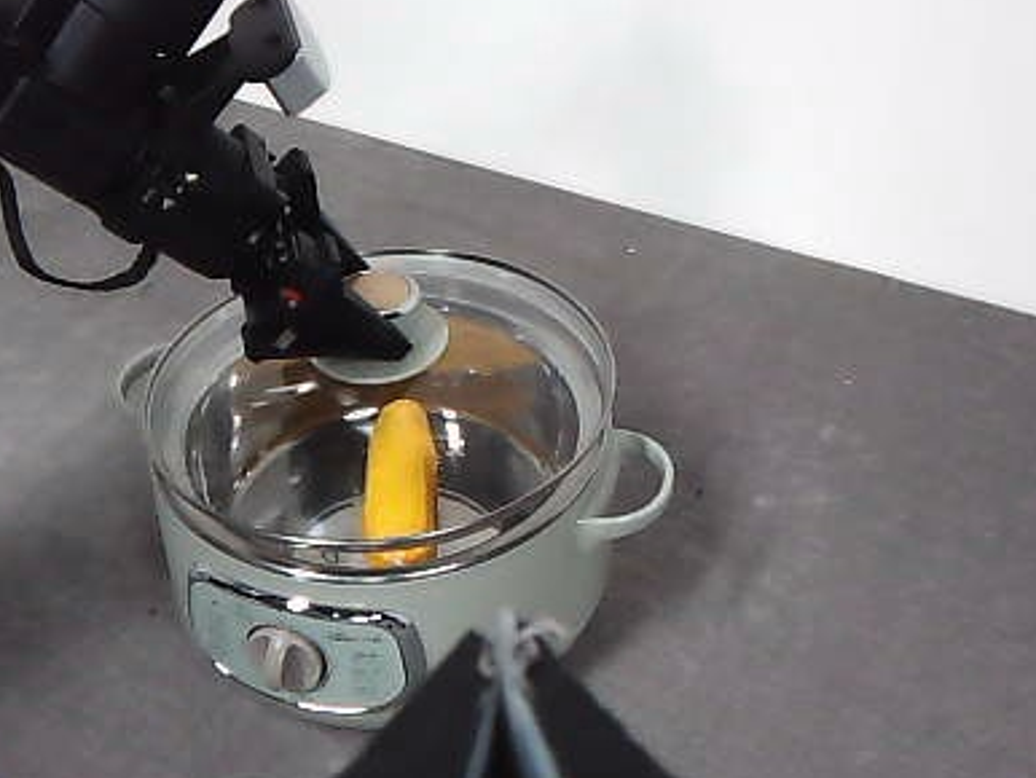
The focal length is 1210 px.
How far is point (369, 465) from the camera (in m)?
0.66
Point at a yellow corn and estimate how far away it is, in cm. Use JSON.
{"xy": [398, 508], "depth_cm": 62.8}
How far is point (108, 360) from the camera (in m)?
0.85
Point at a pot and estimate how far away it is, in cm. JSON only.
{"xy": [326, 618], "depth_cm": 55.0}
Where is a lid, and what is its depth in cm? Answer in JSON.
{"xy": [261, 443], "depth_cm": 69.1}
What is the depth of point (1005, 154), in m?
0.85
